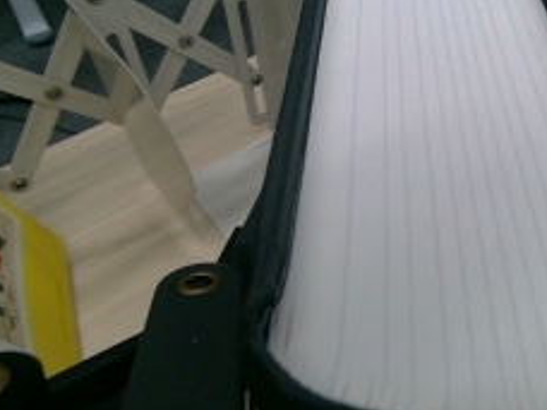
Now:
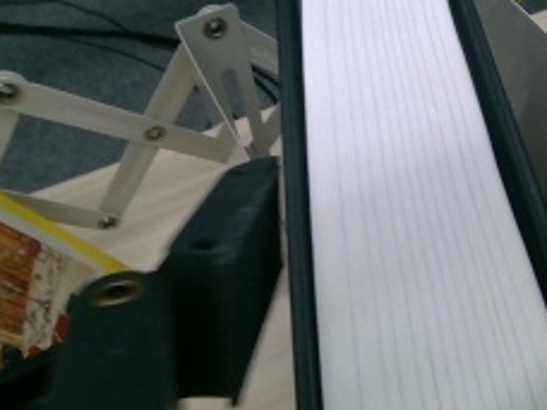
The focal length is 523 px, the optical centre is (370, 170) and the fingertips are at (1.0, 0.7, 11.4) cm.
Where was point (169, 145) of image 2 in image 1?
[68, 104]
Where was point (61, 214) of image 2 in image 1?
out of view
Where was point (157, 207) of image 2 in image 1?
[60, 189]
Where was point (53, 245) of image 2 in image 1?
out of view
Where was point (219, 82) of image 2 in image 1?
[105, 43]
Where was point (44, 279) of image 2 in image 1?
out of view
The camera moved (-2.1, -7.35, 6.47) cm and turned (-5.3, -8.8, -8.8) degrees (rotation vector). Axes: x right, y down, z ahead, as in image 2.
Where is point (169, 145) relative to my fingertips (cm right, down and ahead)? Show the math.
Match in image 1: (68, 104)
Lens distortion: small
Without the rotation = (68, 104) rotated by (5.3, 8.8, 8.8) degrees = (178, 23)
Disparity in y = 23 - 145 = -122 px
Pixels from centre = 23 - 170 = -147 px
Depth = (focal length * move down - pixels from centre * move ahead) / disparity = (523 * (-7.35) - (-147) * 6.47) / (-122) = (-3844.05 - (-951.09)) / (-122) = -2892.96 / (-122) = 23.7 cm
Right of the camera = (x - centre x) * depth / focal length = (169 - 370) * 23.7 / 523 = -9.1 cm
Down from the camera = (y - centre y) * depth / focal length = (145 - 170) * 23.7 / 523 = -1.1 cm
From the fingertips = (right, down, depth) - fingertips = (-9.1, -1.1, 23.7) - (1.0, 0.7, 11.4) = (-10.1, -1.8, 12.3) cm
Is that point where the fingertips would close? no
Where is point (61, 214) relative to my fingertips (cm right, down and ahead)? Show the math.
Match in image 1: out of view, so can't triangulate
Depth: about 24.2 cm
Right of the camera: about -14.5 cm
Down from the camera: about 2.1 cm
From the fingertips = (right, down, depth) - fingertips = (-14.5, 2.1, 24.2) - (1.0, 0.7, 11.4) = (-15.5, 1.4, 12.8) cm
Is that point where the fingertips would close? no
